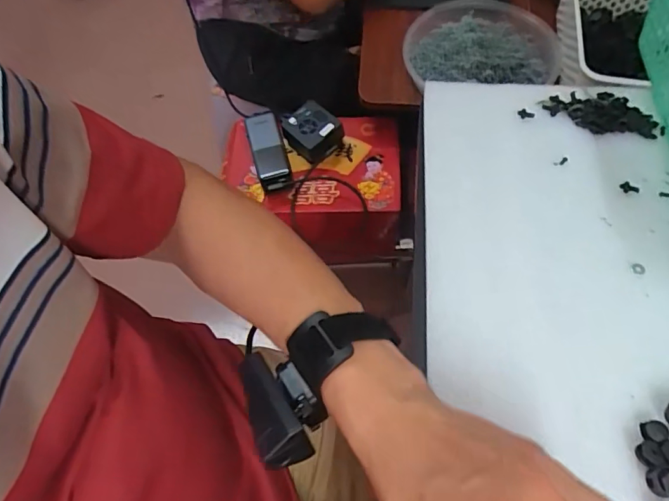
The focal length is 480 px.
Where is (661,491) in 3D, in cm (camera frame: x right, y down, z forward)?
(18.6, 13.8, 27.2)

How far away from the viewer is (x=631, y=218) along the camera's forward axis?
36.9 centimetres

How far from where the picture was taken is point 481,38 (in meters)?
0.72

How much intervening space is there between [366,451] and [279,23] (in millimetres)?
882

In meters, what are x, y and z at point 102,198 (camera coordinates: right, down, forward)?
(-0.140, -0.031, 0.289)

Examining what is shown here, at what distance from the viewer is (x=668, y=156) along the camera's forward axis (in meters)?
0.40

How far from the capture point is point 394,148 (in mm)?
811

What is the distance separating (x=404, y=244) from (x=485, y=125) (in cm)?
49.5

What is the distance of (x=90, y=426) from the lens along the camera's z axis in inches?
10.79

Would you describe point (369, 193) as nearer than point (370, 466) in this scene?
No

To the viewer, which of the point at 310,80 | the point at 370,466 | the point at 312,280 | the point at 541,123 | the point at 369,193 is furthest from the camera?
the point at 310,80

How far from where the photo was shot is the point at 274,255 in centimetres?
31.8

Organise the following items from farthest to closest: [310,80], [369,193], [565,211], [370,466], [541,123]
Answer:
[310,80]
[369,193]
[541,123]
[565,211]
[370,466]

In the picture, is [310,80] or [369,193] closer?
[369,193]

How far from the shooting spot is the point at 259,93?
1018 millimetres

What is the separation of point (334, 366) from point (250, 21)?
0.81 meters

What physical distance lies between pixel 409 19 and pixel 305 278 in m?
0.67

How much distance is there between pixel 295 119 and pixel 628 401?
0.62m

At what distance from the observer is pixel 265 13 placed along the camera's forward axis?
3.013 feet

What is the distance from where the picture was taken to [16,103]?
0.889 ft

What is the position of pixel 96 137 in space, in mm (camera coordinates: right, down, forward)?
(-155, -74, 313)

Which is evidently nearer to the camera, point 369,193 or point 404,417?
point 404,417
